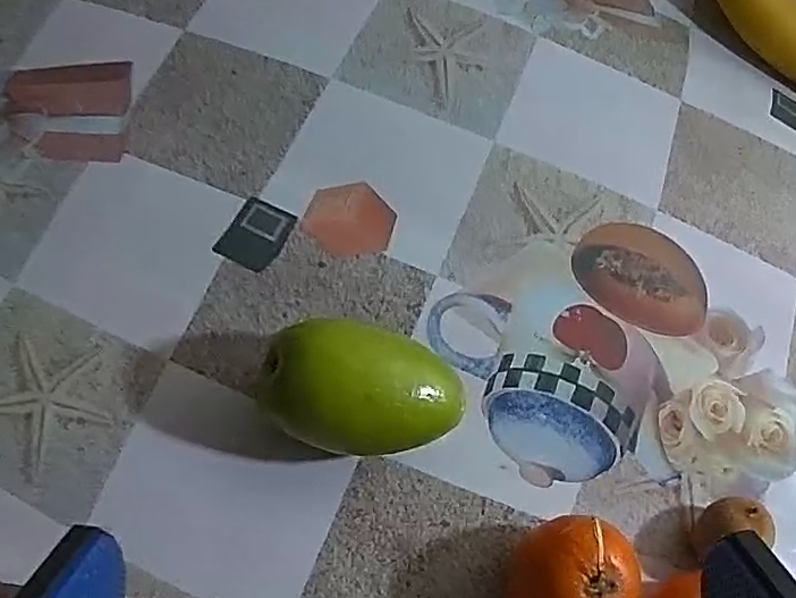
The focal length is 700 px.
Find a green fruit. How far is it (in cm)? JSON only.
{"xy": [347, 386], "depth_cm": 17.8}
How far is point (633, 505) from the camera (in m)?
0.208
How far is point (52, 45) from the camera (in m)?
0.252
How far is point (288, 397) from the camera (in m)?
0.179
